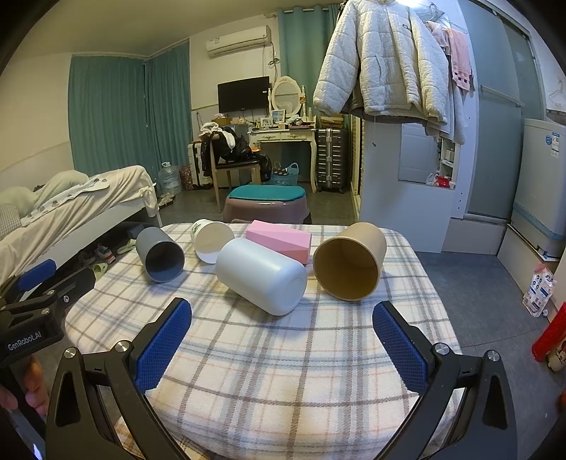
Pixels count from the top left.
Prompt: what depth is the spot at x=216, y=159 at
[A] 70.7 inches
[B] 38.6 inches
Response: A

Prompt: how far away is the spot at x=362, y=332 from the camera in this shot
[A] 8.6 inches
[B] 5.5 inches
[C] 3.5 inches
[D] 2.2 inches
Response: A

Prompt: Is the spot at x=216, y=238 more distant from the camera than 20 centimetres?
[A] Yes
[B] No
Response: A

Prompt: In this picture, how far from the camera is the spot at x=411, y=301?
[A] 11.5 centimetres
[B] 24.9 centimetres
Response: B

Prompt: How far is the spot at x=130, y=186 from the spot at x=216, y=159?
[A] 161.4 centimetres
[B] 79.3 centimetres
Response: B

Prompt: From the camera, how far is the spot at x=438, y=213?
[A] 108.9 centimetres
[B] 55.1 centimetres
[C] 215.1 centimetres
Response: A

